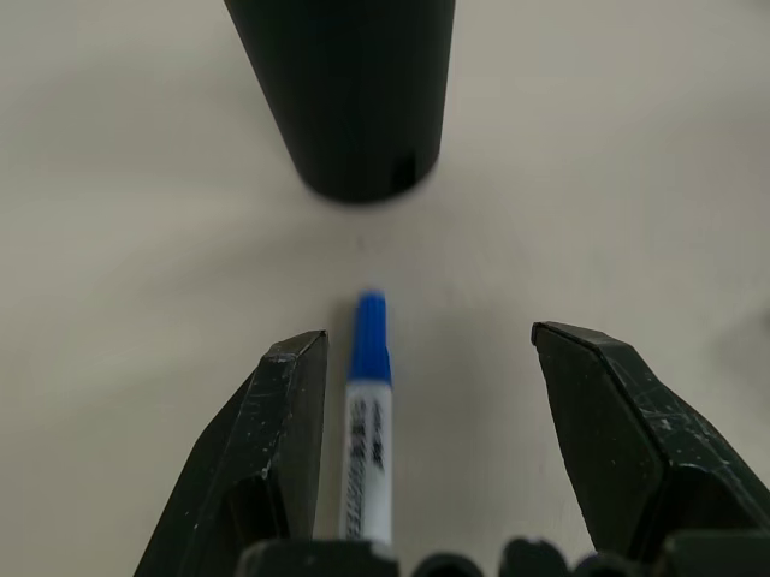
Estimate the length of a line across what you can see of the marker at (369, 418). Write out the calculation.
Physical span: about 1.1 cm
Opposite edges: (345, 418), (391, 418)
Span in pixels = 391 - 345 = 46 px
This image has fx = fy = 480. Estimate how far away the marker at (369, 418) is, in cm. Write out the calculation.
Distance = focal length * physical span / span in pixels = 480 * 1.1 / 46 = 11.5 cm
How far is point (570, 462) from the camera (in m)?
0.083
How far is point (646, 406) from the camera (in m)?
0.067
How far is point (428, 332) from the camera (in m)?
0.132
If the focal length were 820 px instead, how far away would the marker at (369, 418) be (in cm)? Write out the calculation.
Distance = focal length * physical span / span in pixels = 820 * 1.1 / 46 = 19.6 cm
